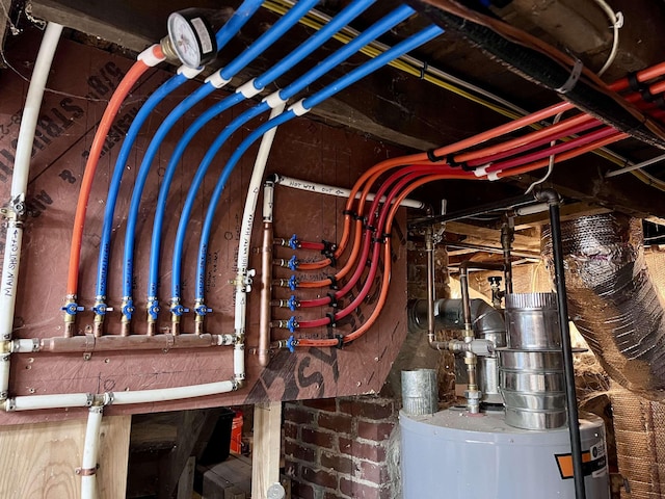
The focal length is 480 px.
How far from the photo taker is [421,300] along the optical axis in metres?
1.82

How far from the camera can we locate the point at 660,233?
3.01 metres

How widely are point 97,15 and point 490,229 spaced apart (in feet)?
6.11

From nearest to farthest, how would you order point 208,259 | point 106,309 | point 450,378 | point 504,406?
point 106,309 < point 208,259 < point 504,406 < point 450,378

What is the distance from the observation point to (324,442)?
1.83 metres

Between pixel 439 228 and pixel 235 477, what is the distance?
1620 mm

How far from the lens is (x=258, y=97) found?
3.97 ft

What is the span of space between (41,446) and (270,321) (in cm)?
54

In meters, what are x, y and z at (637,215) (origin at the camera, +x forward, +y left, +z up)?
(2.01, -1.27, 0.14)

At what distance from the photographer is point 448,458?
1.27 metres

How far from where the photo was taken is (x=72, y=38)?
1.01 metres

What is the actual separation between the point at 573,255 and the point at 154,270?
5.48 ft

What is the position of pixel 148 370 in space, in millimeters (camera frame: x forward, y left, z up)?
(1041, 397, -261)

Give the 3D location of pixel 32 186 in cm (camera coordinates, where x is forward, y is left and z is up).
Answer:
(95, 59, 12)

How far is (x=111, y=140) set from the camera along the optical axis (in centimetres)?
104

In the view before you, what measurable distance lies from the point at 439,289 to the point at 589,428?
0.86 m

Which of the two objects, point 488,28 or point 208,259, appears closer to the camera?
point 488,28

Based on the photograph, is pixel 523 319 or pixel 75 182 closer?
pixel 75 182

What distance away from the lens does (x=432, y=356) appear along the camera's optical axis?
1.94m

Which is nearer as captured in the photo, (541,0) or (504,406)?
(541,0)

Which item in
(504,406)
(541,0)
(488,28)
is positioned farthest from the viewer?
(504,406)

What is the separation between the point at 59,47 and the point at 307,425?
153 centimetres

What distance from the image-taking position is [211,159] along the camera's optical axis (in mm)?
1101
